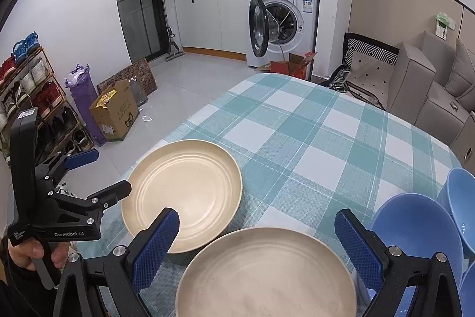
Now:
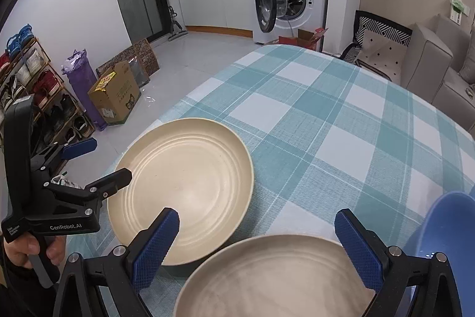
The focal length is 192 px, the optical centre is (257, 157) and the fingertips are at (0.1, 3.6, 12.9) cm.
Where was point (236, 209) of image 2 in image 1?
[228, 211]
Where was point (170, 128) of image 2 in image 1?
[174, 147]
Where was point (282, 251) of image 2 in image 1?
[265, 241]
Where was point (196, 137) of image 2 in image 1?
[196, 155]
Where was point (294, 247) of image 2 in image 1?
[274, 238]
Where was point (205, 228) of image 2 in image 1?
[202, 227]
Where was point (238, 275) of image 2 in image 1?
[231, 261]
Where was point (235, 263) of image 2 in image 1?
[227, 251]
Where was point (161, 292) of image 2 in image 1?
[164, 279]
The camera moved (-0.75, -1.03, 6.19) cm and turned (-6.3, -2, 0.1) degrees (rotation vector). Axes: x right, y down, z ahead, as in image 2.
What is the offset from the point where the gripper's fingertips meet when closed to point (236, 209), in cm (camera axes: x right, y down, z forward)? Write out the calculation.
In image 1: (228, 211)
Lens distortion: small
With the camera's turn undone = (228, 211) rotated by (6.3, 2, -0.1) degrees = (236, 189)
Shift in y = 189 - 209 = -20 px
Pixels from centre = 189 - 157 = 32 px
Depth = (focal length * move down - pixels from centre * move ahead) / shift = (192 * (-1.03) - 32 * 6.19) / (-20) = (-197.76 - 198.08) / (-20) = -395.84 / (-20) = 19.8 cm
Right of the camera = (x - centre x) * depth / focal length = (236 - 257) * 19.8 / 192 = -2.2 cm
Down from the camera = (y - centre y) * depth / focal length = (209 - 157) * 19.8 / 192 = 5.4 cm
From the fingertips = (right, down, depth) - fingertips = (-2.2, 5.4, 19.8) - (0.1, 3.6, 12.9) = (-2.3, 1.8, 6.9) cm
Would the fingertips close on that exact spot? no
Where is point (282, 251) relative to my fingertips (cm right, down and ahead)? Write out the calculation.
In image 1: (265, 241)
Lens distortion: small
With the camera's turn undone = (265, 241) rotated by (6.3, 2, -0.1) degrees = (271, 217)
Shift in y = 217 - 251 = -34 px
Pixels from centre = 217 - 157 = 60 px
Depth = (focal length * move down - pixels from centre * move ahead) / shift = (192 * (-1.03) - 60 * 6.19) / (-34) = (-197.76 - 371.4) / (-34) = -569.16 / (-34) = 16.7 cm
Right of the camera ~ 2.4 cm
Down from the camera ~ 9.0 cm
From the fingertips = (right, down, depth) - fingertips = (2.4, 9.0, 16.7) - (0.1, 3.6, 12.9) = (2.3, 5.4, 3.8) cm
Would the fingertips close on that exact spot? no
